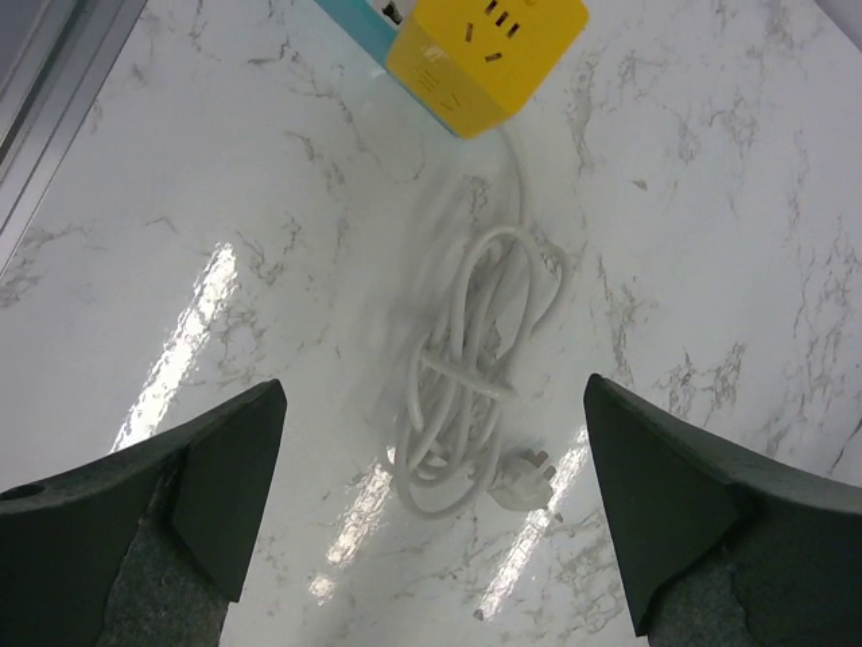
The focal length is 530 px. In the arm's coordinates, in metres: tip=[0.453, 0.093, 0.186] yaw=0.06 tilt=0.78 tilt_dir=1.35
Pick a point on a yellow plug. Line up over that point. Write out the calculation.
Yellow plug: pixel (472, 57)
Going straight down, the gripper lands at: (359, 319)
Error right in the image ~ 0.036 m
Error up in the image ~ 0.119 m
Image right, in the arm's axes = (cos(yaw), sin(yaw)) = (cos(0.06), sin(0.06)) = (0.998, 0.060)
Image up, in the arm's axes = (-sin(yaw), cos(yaw)) = (-0.060, 0.998)
Move = error right * image right + error up * image up = 0.036 * (0.998, 0.060) + 0.119 * (-0.060, 0.998) = (0.029, 0.121) m
Goal = tip + move = (0.453, 0.093) + (0.029, 0.121) = (0.482, 0.214) m
Length of the move = sqrt(0.029**2 + 0.121**2) = 0.124 m
Lined up to begin with (within 0.02 m)? 0.124 >= 0.02, so no
